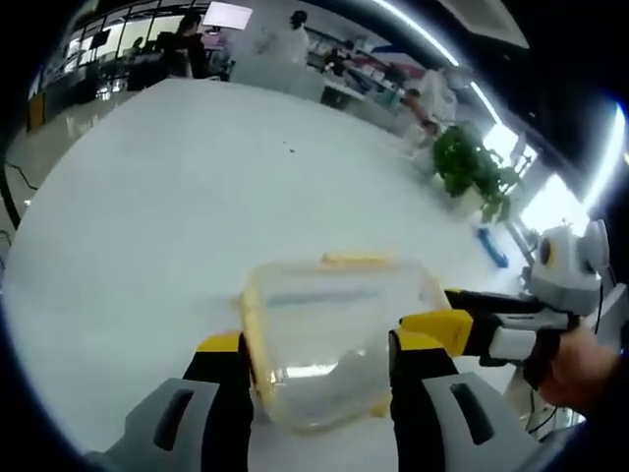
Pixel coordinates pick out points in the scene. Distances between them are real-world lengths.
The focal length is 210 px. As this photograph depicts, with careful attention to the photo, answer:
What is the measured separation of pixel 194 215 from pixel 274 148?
225 millimetres

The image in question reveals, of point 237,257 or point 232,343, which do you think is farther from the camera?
point 237,257

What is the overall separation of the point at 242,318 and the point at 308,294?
0.062m

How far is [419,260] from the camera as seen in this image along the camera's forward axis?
0.324 metres

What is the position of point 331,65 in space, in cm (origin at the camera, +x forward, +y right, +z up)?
(289.4, 20.7, 314.9)

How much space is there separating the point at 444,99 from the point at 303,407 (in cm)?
162.4

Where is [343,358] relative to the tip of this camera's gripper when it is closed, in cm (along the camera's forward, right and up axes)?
(2.7, 2.2, -5.1)

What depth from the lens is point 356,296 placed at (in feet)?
0.645

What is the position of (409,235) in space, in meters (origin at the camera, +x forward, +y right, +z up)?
(0.361, 0.164, 0.001)

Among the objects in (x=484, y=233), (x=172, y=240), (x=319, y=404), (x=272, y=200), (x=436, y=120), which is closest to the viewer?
(x=319, y=404)

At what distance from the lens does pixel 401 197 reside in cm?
46.2

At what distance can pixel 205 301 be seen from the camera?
153 millimetres

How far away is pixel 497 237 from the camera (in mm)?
788

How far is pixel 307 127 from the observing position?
52.2 cm

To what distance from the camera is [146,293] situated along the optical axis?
0.422 feet

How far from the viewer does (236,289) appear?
0.174 meters

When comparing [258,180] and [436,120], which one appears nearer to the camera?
[258,180]

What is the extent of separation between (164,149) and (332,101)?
3835 mm

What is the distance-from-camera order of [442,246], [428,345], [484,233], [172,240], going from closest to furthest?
[428,345] < [172,240] < [442,246] < [484,233]

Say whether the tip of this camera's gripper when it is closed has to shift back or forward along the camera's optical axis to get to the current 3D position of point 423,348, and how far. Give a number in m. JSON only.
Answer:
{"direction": "back", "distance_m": 0.045}

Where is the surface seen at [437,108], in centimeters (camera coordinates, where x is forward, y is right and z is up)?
(104.1, 78.7, 85.4)

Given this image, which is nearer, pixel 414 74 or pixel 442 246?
pixel 442 246

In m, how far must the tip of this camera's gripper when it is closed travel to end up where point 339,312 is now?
0.061

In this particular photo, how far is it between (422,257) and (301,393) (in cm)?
29.9

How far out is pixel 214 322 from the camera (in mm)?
145

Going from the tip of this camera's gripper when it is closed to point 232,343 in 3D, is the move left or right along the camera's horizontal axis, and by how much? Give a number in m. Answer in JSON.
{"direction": "left", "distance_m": 0.042}

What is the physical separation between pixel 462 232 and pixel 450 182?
6.66 inches
